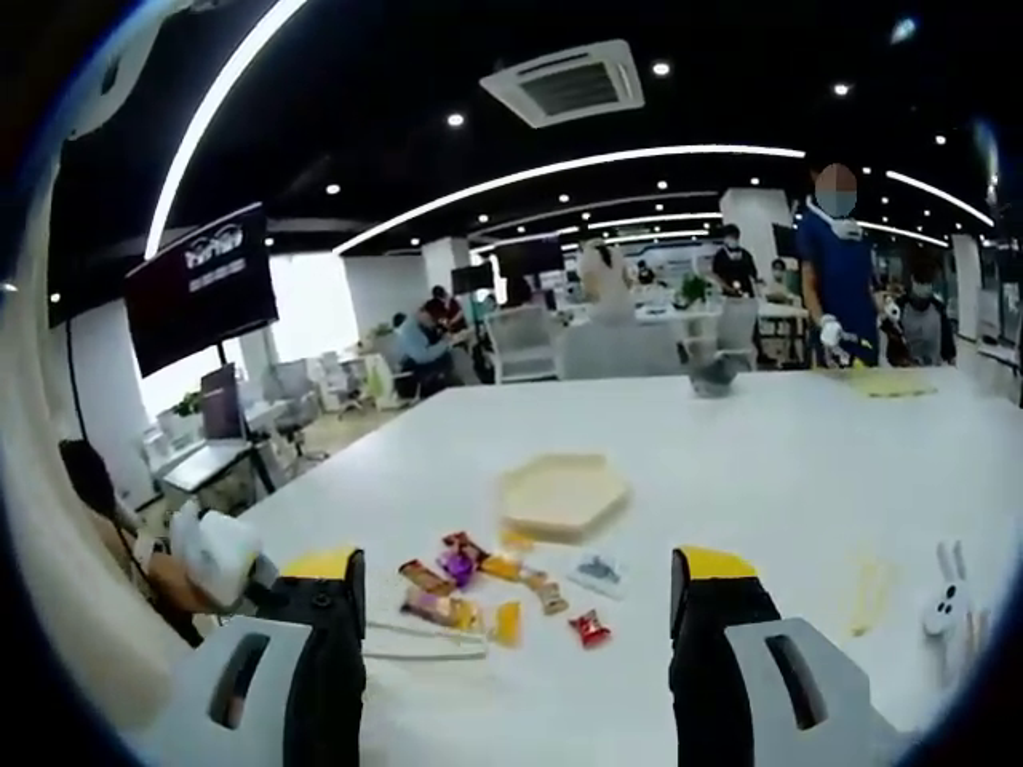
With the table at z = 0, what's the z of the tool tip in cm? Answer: About 23.3 cm
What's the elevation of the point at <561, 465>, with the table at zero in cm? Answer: About 1.8 cm
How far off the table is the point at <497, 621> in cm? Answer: About 1.8 cm
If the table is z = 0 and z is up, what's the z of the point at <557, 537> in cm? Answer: About 0.0 cm
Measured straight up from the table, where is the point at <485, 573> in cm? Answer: About 0.0 cm
